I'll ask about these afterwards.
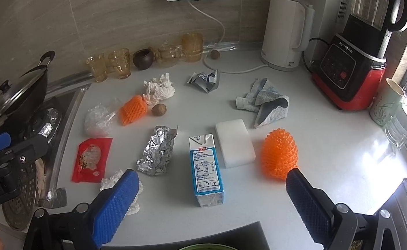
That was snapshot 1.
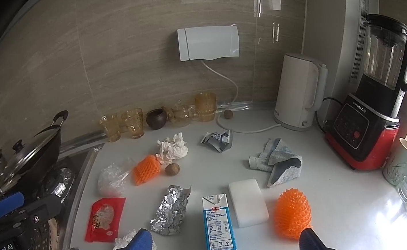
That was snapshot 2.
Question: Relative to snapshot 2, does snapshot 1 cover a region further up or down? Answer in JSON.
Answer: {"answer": "down"}

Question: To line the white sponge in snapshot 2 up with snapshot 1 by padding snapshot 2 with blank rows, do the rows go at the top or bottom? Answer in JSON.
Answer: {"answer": "bottom"}

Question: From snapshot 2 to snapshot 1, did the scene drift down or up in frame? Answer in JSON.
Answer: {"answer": "up"}

